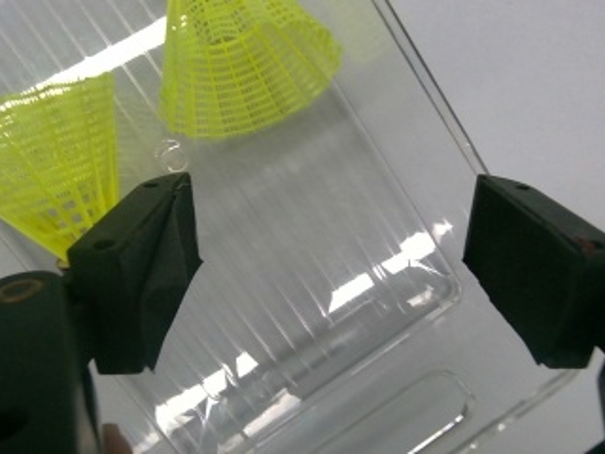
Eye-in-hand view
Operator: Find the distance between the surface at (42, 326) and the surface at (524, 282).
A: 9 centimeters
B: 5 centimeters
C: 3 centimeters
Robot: A: 9 centimeters
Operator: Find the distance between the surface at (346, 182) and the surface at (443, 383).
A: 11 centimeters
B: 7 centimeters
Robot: A: 11 centimeters
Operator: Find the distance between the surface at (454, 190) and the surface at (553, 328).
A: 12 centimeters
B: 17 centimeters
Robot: A: 12 centimeters
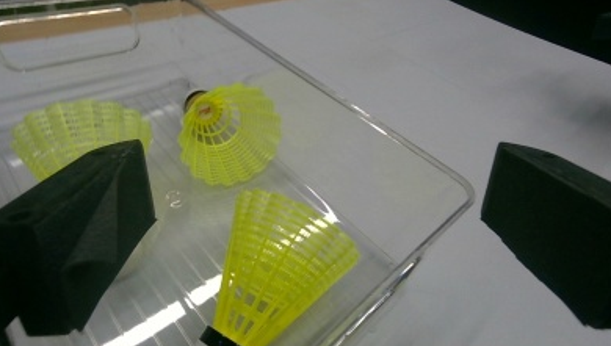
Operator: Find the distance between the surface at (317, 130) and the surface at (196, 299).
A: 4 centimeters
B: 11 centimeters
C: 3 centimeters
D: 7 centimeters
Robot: B: 11 centimeters
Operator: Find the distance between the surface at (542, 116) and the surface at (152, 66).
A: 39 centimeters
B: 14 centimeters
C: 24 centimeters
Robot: A: 39 centimeters
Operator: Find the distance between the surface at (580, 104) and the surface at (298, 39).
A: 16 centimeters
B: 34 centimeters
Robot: B: 34 centimeters
